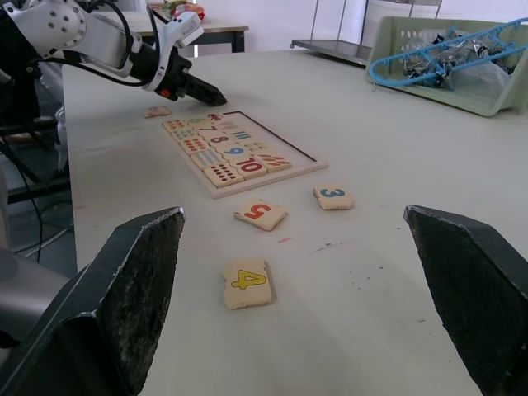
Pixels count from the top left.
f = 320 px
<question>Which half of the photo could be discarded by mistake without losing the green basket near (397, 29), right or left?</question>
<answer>Left.</answer>
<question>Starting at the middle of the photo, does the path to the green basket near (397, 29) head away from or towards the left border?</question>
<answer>Away from.</answer>
